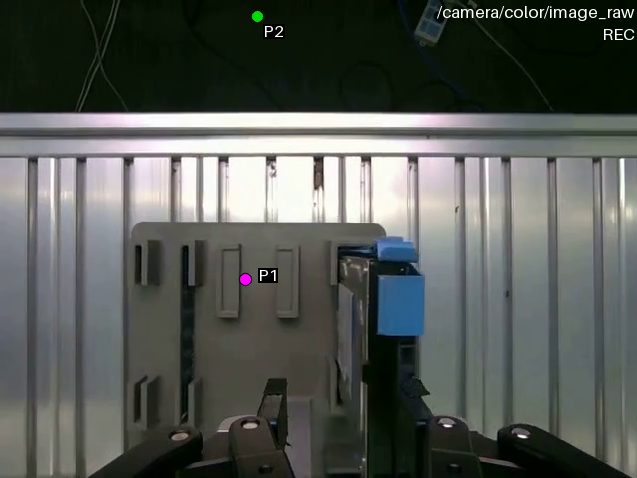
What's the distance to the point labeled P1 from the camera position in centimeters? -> The point labeled P1 sits about 31.9 cm away.
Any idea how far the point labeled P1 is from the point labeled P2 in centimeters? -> Around 109.8 cm, point to point.
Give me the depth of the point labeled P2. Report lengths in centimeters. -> About 115.8 cm from the camera.
